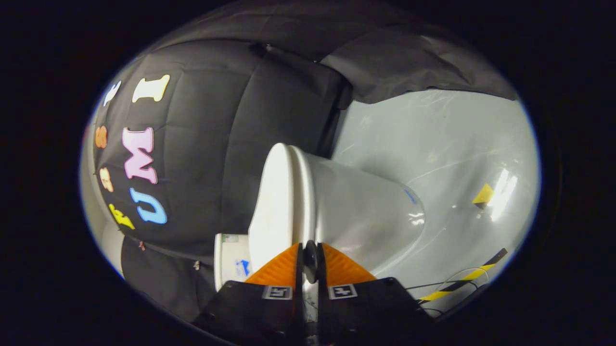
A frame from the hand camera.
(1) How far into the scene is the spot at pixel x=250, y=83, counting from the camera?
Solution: Approx. 59.4 cm
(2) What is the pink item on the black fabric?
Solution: It is a letter M.
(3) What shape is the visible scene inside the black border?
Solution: It is roughly oval.
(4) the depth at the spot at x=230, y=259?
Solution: Approx. 47.6 cm
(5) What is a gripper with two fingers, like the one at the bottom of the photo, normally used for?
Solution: Grasping and holding objects
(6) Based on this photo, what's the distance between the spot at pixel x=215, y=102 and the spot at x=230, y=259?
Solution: Approx. 82.7 cm
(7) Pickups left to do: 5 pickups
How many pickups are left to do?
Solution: There are 5 pickups left to do.
